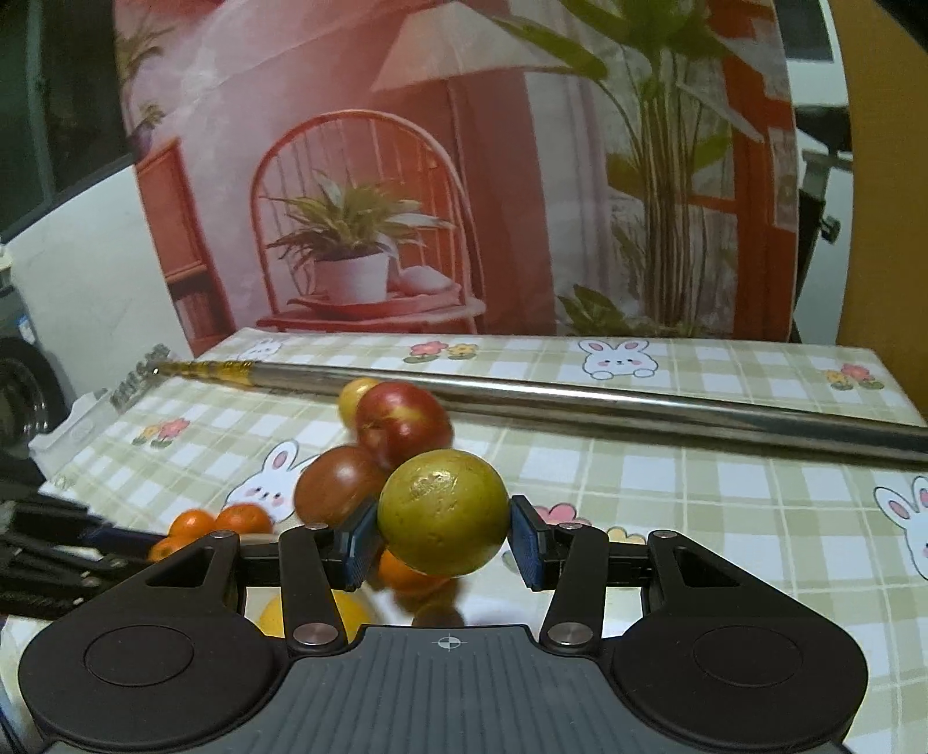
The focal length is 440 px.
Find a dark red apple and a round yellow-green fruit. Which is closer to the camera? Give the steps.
Dark red apple: at (401, 422), depth ~ 28.1 cm
Round yellow-green fruit: at (442, 511), depth ~ 12.6 cm
Depths: 12.6 < 28.1
Answer: round yellow-green fruit
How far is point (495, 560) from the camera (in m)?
0.234
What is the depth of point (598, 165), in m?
0.518
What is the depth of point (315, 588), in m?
0.071
